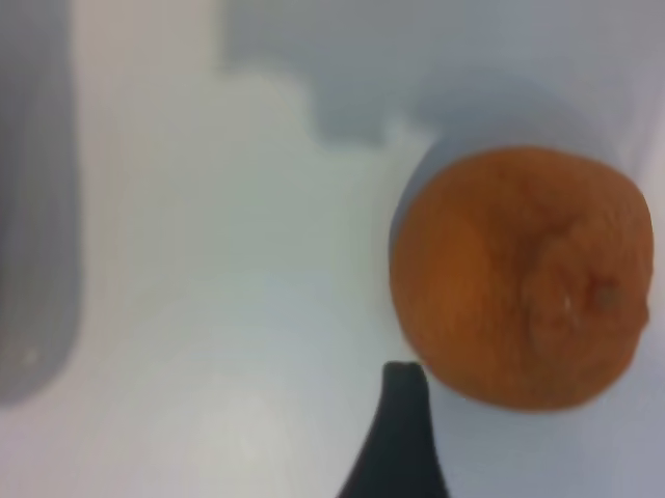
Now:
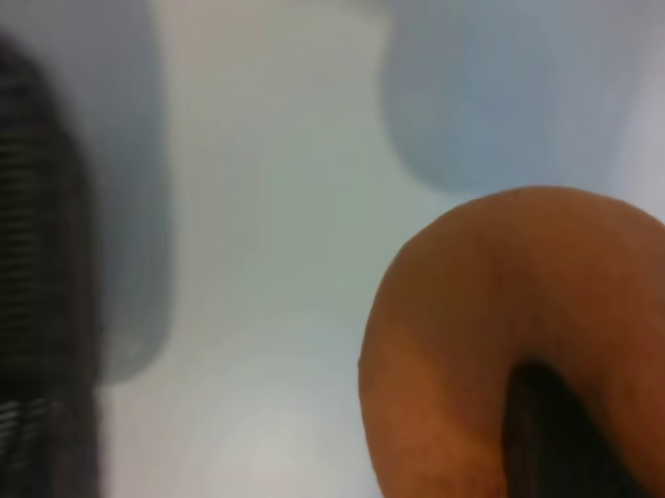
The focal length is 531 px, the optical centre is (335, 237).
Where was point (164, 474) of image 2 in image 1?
[125, 470]
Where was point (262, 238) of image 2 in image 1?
[253, 168]
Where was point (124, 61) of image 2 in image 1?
out of view
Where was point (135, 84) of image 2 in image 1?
out of view
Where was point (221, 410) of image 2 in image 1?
[198, 388]
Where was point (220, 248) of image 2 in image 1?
[199, 180]
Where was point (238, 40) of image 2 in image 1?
out of view
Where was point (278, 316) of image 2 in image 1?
[273, 270]
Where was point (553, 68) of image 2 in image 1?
out of view
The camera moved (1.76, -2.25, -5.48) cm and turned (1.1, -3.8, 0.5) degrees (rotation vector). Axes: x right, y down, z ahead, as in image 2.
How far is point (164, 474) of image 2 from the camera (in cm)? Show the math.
Same point in image 1: (125, 470)
Lens distortion: small
Without the rotation = (125, 470) rotated by (-1.1, 3.8, -0.5) degrees = (165, 478)
Shift in y = 478 - 474 = 4 px, too small to triangulate
Depth: about 27.9 cm
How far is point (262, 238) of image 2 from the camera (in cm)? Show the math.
Same point in image 1: (253, 168)
Lens distortion: small
Without the rotation = (253, 168) rotated by (-1.1, 3.8, -0.5) degrees = (288, 179)
Shift in y = 179 - 238 = -59 px
Pixels from centre = 179 - 237 = -58 px
Depth = (focal length * move down - pixels from centre * move ahead) / shift = (531 * (-2.25) - (-58) * (-5.48)) / (-59) = (-1194.75 - 317.84) / (-59) = -1512.59 / (-59) = 25.6 cm
